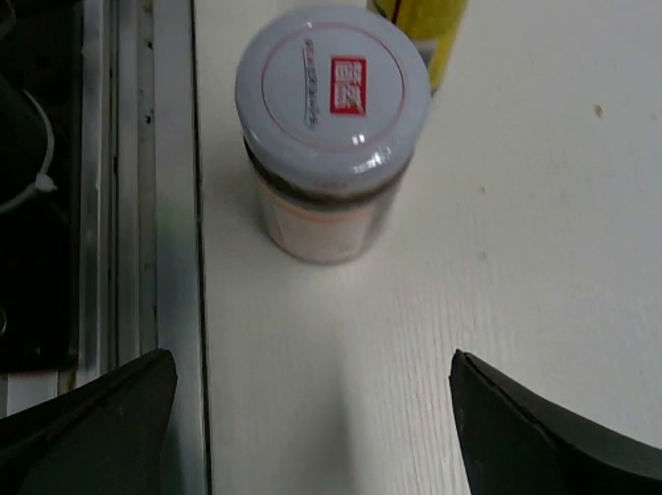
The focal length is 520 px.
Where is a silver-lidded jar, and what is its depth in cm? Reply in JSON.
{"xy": [331, 81], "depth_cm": 15.9}
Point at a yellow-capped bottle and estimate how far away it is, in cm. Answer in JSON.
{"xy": [428, 8], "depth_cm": 19.4}
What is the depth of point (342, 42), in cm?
16.2
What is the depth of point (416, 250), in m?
0.247
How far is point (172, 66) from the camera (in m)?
0.273
